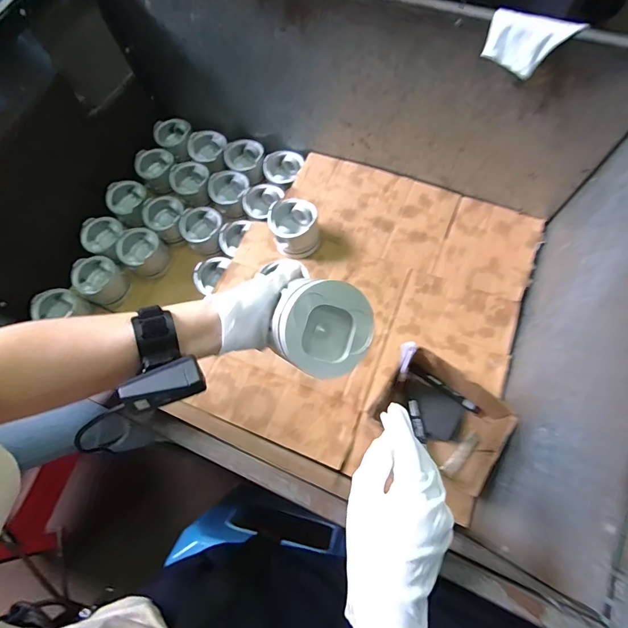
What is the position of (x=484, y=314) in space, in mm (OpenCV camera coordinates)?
(358, 1, 776)

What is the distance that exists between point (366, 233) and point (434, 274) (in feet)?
0.603

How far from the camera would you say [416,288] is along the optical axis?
807mm

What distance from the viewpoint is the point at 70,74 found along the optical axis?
149.2cm

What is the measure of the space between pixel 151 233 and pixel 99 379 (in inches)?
26.57

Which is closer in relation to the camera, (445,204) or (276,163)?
(445,204)

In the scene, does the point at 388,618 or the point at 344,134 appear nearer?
the point at 388,618

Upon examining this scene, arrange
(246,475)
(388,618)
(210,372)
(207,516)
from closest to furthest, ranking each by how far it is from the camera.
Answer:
(388,618) → (246,475) → (207,516) → (210,372)

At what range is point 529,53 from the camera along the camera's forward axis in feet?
1.803

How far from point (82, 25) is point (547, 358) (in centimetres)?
193.4

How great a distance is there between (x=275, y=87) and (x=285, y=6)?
0.632 ft

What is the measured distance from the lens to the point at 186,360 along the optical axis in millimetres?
339

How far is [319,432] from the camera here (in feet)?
2.343

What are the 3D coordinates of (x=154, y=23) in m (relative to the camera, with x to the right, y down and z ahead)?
(-0.356, -0.647, 0.823)

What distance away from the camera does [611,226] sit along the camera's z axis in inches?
21.33

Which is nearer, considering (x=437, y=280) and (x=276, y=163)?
(x=437, y=280)

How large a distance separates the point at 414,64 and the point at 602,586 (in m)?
0.758

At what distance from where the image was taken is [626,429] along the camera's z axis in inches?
13.95

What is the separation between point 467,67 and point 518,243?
0.386m

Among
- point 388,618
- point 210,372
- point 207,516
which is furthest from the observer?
point 210,372

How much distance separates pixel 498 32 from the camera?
54.9 centimetres

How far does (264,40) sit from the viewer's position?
74.1 cm

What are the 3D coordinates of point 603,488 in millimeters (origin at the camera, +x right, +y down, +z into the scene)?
(280, 169, 358)
